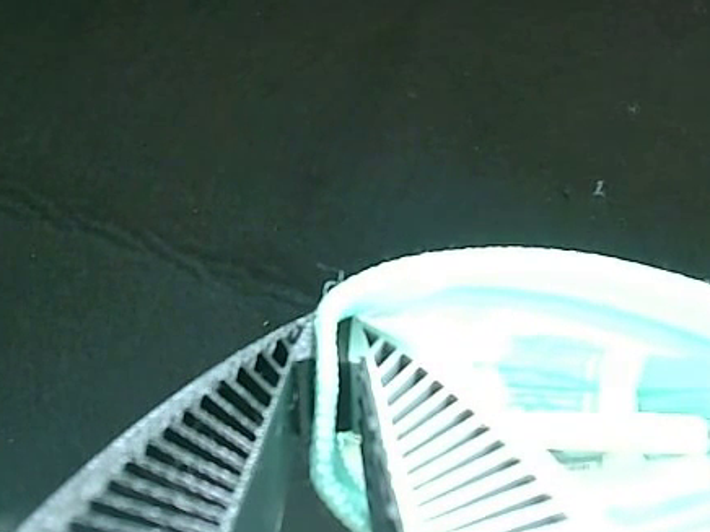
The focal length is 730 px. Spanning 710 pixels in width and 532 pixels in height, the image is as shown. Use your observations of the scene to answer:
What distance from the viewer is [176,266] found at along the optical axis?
30.8cm

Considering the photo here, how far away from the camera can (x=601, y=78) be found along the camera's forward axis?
1.045 feet

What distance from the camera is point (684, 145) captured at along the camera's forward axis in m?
0.307

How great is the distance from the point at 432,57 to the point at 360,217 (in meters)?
0.083

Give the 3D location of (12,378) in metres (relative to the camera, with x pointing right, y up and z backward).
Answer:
(-0.135, -0.044, -0.300)

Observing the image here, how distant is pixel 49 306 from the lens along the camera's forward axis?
1.007 ft

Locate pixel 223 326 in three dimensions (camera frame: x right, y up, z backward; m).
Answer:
(-0.053, -0.024, -0.300)

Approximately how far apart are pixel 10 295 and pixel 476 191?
196 mm

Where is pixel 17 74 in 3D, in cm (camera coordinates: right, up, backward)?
(-15.2, 8.7, -33.7)

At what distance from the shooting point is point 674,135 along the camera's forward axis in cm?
30.8

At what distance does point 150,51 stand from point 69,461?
179mm

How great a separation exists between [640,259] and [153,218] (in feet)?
0.665

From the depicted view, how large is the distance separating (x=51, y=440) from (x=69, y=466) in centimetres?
1.3

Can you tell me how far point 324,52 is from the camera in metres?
0.332

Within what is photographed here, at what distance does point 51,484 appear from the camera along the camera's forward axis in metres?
0.288

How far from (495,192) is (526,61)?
0.215 ft

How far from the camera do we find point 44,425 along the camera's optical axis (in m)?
0.294

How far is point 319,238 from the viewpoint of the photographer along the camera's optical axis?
30.8 centimetres
